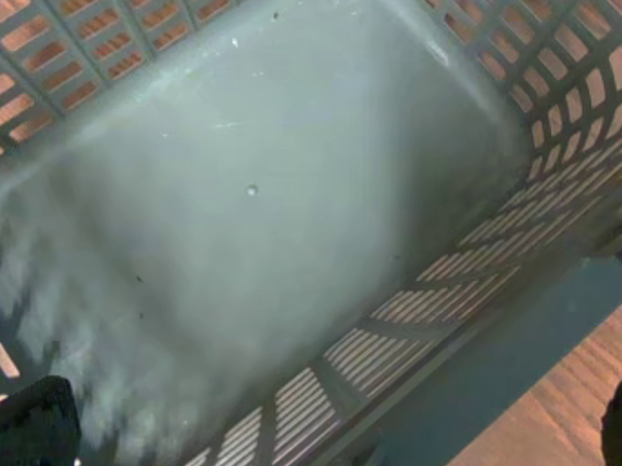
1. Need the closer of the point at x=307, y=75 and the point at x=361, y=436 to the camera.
The point at x=361, y=436
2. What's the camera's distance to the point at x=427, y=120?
0.412 m
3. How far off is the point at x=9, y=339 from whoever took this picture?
0.379 m
